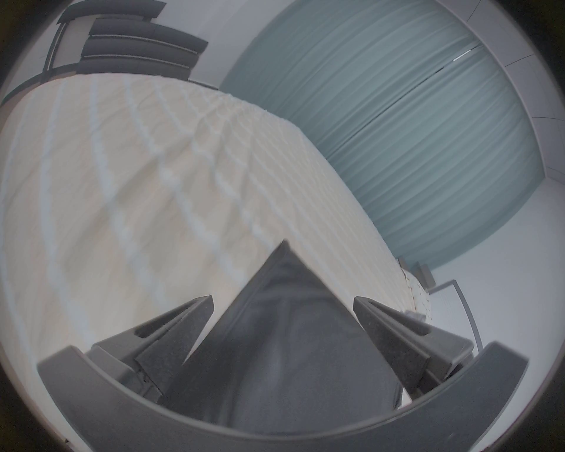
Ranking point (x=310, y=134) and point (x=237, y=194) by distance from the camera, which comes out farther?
point (x=310, y=134)
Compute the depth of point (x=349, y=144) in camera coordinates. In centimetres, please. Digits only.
126.1
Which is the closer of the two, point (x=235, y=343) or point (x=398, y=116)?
point (x=235, y=343)
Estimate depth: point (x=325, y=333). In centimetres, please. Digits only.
19.7
